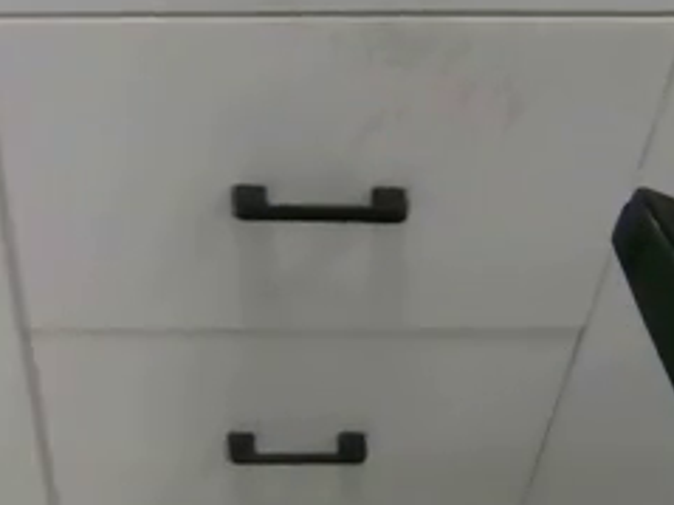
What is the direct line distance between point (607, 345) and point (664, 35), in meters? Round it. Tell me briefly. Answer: The segment joining point (607, 345) and point (664, 35) has a length of 0.23m.
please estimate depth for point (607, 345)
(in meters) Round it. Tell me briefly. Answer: Point (607, 345) appears at a camera distance of 0.66m.
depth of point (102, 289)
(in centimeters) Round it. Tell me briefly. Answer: From where the picture was taken, point (102, 289) is about 57cm away.
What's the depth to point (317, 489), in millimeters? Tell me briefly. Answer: Point (317, 489) appears at a camera distance of 714mm.
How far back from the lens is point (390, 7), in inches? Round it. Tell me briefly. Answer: Point (390, 7) has a depth from the camera of 19in.
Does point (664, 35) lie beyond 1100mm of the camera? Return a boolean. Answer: false
